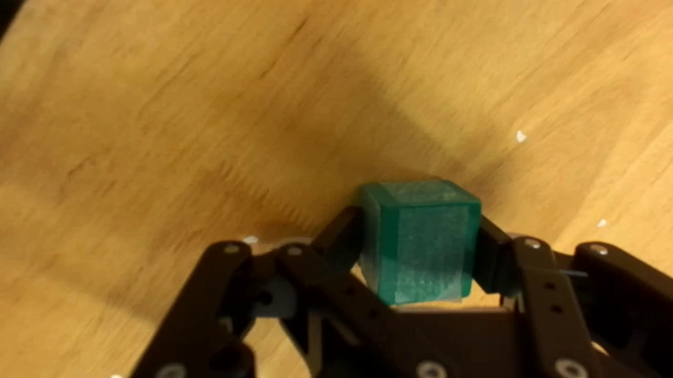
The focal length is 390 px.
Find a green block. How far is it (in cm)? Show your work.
Position in the image: (421, 213)
Edge pixels: (365, 242), (476, 242)
Apparent size = 476 - 365 = 111 px
Actual size ≈ 4.0 cm
Distance from the camera = focal length · actual size / apparent size = 390 · 4.0 / 111 = 14.1 cm
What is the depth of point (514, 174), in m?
0.17
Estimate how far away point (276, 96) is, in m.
0.14
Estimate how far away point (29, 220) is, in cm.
13.4
